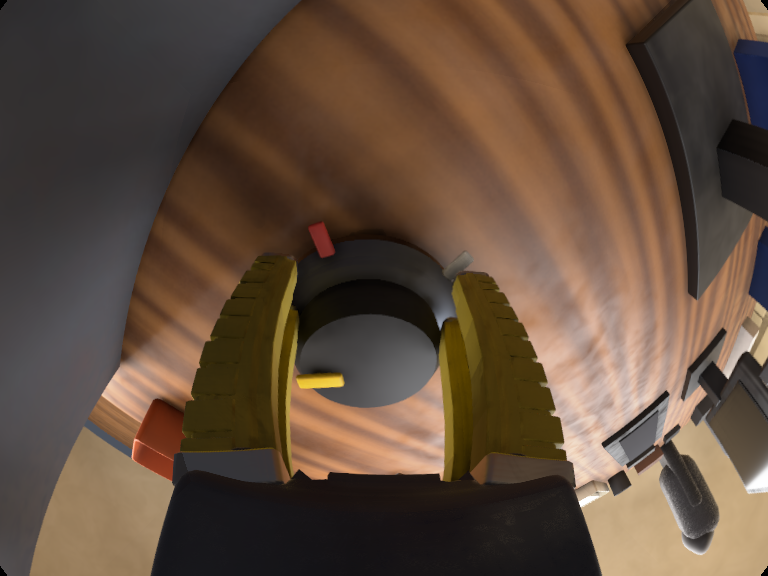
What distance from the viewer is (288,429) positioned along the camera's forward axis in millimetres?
94

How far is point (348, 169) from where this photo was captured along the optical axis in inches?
5.40

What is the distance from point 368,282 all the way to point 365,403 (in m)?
0.08

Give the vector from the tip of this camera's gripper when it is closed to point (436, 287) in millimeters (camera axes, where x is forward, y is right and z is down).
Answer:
(12, 35, -8)

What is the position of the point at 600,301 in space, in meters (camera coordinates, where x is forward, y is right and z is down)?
(0.199, 0.188, 0.012)

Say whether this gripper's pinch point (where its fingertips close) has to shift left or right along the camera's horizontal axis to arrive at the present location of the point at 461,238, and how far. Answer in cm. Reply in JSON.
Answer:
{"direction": "right", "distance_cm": 5.1}

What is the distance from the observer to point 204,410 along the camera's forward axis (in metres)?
0.06

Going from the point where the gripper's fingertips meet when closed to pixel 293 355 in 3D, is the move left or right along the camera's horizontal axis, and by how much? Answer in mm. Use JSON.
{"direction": "left", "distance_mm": 37}

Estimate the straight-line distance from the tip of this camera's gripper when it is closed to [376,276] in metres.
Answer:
0.01

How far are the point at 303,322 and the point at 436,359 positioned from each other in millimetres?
75

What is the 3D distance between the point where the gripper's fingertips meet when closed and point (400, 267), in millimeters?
24

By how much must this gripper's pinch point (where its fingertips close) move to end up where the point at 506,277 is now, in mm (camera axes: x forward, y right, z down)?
(32, 87, -15)

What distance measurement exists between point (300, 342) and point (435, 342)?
71 millimetres

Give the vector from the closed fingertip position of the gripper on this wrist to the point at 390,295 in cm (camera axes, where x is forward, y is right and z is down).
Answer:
(-0.7, 0.9, -0.4)

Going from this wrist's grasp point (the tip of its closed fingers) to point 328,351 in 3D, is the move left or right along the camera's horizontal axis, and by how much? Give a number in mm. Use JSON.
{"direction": "left", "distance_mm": 23}

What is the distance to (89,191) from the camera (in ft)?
0.20

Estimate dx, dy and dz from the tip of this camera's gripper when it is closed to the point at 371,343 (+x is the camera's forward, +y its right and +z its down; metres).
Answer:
(-0.007, -0.001, 0.020)

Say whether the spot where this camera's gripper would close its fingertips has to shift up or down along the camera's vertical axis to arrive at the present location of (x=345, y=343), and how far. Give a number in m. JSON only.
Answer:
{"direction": "down", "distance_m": 0.020}

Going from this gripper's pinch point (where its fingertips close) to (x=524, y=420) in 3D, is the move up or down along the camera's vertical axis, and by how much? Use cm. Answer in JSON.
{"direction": "down", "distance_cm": 2.8}

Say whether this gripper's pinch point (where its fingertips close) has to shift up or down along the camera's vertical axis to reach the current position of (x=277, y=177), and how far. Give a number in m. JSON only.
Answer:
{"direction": "up", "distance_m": 0.066}
